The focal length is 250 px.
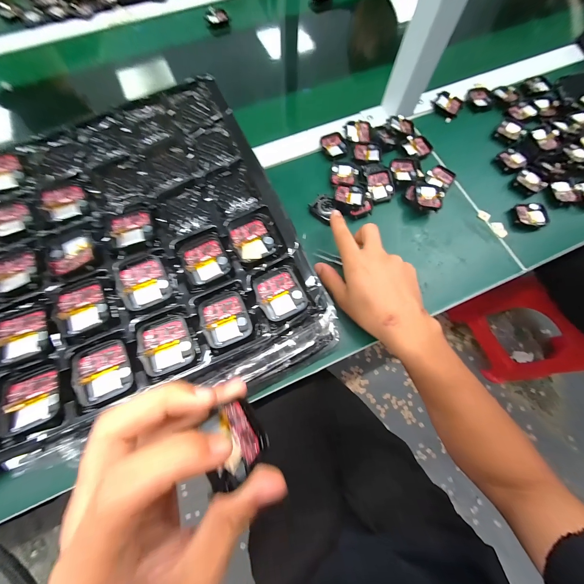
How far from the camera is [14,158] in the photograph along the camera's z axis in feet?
0.811

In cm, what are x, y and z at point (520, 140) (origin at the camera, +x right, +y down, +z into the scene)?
(36.3, -24.0, 39.4)

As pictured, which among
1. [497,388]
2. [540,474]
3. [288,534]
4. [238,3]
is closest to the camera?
[540,474]

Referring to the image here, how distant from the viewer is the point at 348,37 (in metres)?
1.051

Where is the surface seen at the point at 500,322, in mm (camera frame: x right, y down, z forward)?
(940, 139, 1122)

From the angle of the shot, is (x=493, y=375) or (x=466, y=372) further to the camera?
(x=493, y=375)

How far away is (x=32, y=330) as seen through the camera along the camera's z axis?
19.8 centimetres

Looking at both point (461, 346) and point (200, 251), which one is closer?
point (200, 251)

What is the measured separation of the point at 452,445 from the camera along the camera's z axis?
29.8 cm

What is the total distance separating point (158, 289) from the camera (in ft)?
0.701

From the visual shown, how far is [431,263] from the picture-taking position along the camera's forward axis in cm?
34.1

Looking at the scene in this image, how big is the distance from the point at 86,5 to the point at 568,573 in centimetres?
108.3

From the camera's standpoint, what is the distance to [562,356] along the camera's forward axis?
2.519 feet

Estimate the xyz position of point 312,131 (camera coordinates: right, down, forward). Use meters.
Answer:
(0.032, -0.255, 0.397)

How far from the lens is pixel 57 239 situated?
0.735 feet

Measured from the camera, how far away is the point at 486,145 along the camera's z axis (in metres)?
0.395

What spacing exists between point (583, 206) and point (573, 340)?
1.878ft

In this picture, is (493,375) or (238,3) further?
(493,375)

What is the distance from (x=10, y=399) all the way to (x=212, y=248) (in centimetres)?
18.1

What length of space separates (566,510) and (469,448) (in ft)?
0.281

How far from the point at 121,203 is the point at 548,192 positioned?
0.555m

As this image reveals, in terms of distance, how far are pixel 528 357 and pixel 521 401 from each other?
0.179m

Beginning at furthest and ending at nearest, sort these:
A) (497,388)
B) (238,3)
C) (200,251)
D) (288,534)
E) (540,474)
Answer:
(497,388), (238,3), (288,534), (540,474), (200,251)
